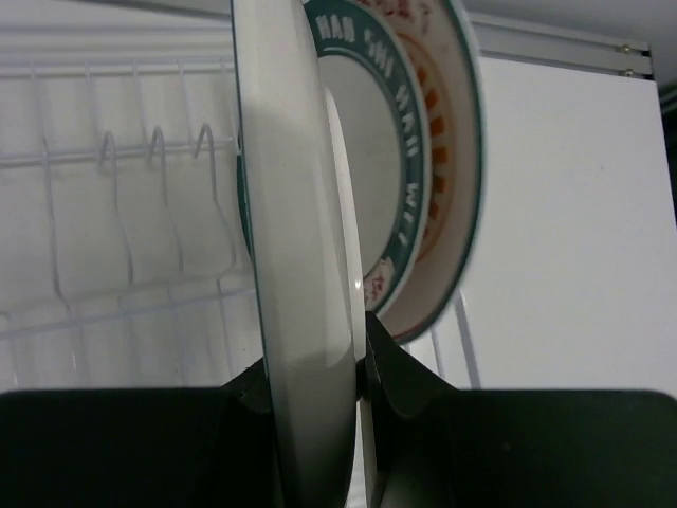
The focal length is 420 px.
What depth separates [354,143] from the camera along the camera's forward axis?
20.5 cm

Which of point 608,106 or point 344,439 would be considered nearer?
point 344,439

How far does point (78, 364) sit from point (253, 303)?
11.9 cm

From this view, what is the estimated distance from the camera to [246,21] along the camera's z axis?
71mm

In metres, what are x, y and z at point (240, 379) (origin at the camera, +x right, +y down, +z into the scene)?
(-0.022, 0.025, 0.085)

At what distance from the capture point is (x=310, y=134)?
0.07m

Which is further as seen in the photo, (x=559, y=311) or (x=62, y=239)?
(x=559, y=311)

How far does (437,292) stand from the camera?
172 mm

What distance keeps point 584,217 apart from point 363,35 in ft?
1.05

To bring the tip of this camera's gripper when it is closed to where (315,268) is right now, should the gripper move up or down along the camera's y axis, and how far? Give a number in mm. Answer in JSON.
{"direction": "up", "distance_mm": 20}

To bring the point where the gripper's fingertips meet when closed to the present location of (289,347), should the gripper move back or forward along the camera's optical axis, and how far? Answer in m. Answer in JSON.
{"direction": "back", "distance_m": 0.076}

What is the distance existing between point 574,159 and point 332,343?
1.385 feet

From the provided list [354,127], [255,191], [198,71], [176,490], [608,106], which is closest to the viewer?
[176,490]

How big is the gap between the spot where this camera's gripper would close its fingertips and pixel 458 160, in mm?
76

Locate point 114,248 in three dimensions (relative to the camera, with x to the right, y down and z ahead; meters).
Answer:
(-0.160, -0.008, 0.285)

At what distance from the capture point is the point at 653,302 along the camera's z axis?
16.44 inches

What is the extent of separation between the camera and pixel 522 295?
14.70 inches

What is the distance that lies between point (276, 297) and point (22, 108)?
0.31 meters

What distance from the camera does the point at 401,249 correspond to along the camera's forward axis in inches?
7.32

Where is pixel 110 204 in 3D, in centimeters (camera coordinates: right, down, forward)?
(-16.4, -3.8, 28.8)

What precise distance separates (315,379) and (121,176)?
0.911 ft

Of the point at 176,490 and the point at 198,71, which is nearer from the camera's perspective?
the point at 176,490

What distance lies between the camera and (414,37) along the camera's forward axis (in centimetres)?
16.8

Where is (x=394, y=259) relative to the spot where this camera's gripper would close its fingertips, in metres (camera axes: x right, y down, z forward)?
(0.024, -0.021, 0.040)

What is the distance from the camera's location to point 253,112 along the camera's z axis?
0.07m

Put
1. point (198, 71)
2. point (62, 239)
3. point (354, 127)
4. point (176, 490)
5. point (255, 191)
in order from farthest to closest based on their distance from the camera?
point (198, 71), point (62, 239), point (354, 127), point (255, 191), point (176, 490)

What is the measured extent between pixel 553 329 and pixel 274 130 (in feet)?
1.24
